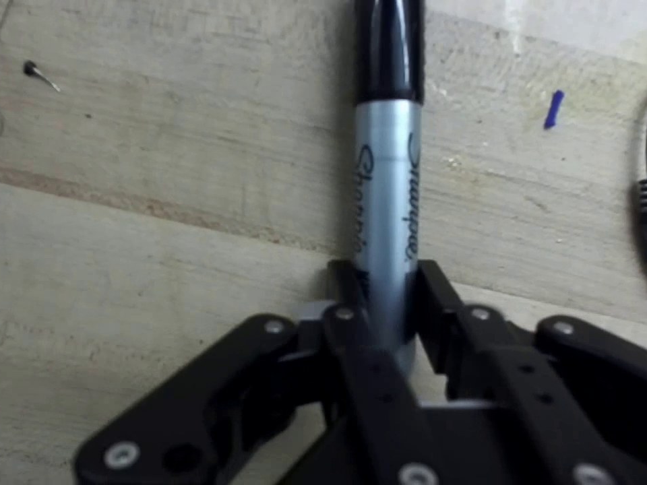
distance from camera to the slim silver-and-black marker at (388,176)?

Approximately 15.3 centimeters

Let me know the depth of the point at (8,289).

Approximately 16.0 centimeters

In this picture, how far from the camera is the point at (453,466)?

Approximately 8.2 centimeters

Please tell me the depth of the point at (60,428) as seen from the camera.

Approximately 16.3 centimeters

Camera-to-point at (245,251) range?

Approximately 17.0 centimeters

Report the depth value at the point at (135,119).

Approximately 16.5 centimeters

